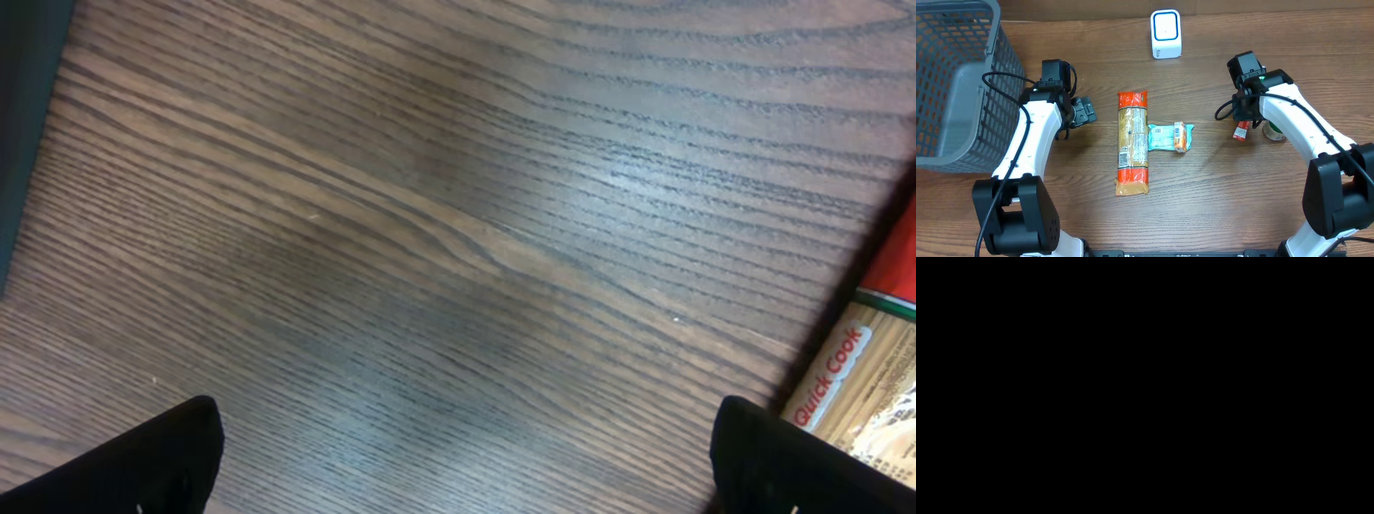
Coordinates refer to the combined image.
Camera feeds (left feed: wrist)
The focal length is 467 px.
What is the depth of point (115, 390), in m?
0.201
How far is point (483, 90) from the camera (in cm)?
17.1
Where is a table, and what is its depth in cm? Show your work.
Pixel: (431, 258)
Edge pixels: (14, 257), (845, 257)
Apparent span = 845 - 14 = 831 px
Actual span ≈ 33.2 cm
Distance = focal length · actual span / apparent span = 467 · 33.2 / 831 = 18.7 cm
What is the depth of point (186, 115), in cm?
18.0
